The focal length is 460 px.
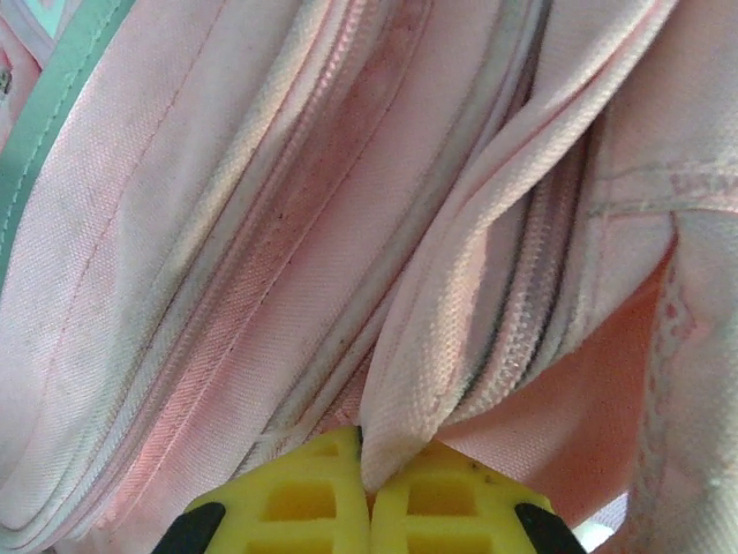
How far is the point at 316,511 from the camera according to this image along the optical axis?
78mm

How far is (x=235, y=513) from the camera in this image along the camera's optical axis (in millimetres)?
67

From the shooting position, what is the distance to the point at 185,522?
0.061 metres

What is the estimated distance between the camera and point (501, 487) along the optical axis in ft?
0.239

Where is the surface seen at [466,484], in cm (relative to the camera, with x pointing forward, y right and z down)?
(7.6, 1.6, 3.4)

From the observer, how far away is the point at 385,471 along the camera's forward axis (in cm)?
7.8

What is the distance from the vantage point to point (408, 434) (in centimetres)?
7.7

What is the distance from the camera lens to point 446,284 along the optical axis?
7.4cm

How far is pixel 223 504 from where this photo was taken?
6.7cm

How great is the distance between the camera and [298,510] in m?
0.077
